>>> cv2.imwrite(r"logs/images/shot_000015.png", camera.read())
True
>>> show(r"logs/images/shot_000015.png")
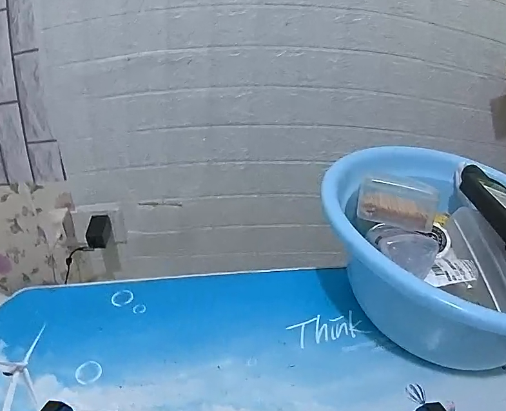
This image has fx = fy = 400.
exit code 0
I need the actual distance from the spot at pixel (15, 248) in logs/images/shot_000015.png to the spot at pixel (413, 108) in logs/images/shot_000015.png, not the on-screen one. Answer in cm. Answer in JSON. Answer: {"result_cm": 92}
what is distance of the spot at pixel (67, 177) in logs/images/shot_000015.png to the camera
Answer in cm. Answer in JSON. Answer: {"result_cm": 75}
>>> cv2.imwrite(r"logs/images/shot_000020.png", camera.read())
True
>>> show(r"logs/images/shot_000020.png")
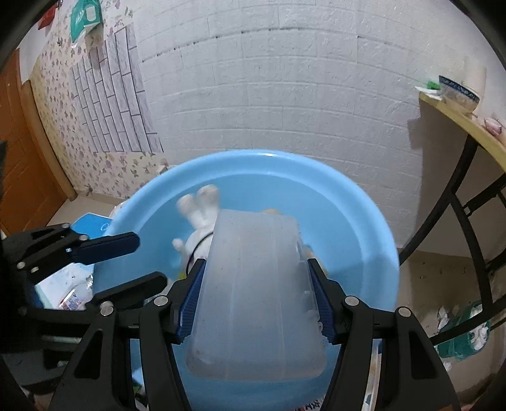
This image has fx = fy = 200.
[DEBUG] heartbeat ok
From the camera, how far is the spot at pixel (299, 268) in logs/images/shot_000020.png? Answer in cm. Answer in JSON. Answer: {"result_cm": 11}
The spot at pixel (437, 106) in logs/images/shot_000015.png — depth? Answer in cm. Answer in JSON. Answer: {"result_cm": 70}
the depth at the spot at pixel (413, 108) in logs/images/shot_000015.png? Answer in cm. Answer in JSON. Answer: {"result_cm": 70}
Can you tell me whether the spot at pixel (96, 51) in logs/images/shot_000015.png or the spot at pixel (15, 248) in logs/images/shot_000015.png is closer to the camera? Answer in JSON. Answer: {"result": "spot at pixel (96, 51) in logs/images/shot_000015.png"}
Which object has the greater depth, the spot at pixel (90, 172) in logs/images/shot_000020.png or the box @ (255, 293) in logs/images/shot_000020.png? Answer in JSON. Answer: {"result": "spot at pixel (90, 172) in logs/images/shot_000020.png"}
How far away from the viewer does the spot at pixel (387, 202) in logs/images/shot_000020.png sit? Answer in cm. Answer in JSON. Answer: {"result_cm": 58}
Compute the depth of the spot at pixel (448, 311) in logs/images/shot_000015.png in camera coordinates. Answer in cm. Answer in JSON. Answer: {"result_cm": 19}
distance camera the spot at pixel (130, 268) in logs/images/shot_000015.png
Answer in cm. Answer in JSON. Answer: {"result_cm": 88}
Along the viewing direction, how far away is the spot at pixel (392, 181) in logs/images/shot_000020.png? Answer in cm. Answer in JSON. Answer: {"result_cm": 52}
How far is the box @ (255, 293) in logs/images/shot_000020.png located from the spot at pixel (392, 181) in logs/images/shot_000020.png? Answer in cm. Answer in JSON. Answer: {"result_cm": 65}
